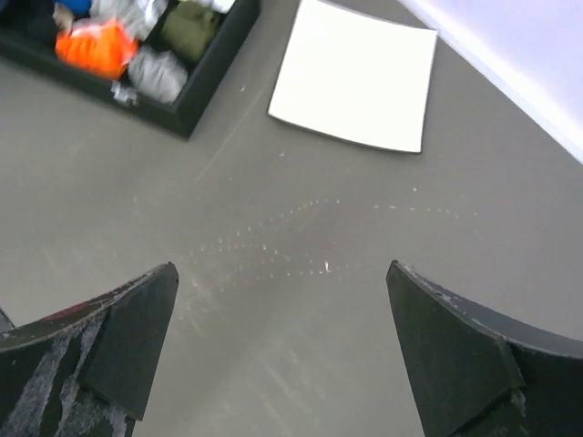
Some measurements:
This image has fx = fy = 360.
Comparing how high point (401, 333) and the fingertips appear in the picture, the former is lower.
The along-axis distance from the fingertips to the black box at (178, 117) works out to 286 millimeters.
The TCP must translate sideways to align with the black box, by 129 millimeters left.
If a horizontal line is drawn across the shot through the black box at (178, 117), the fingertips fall below it.
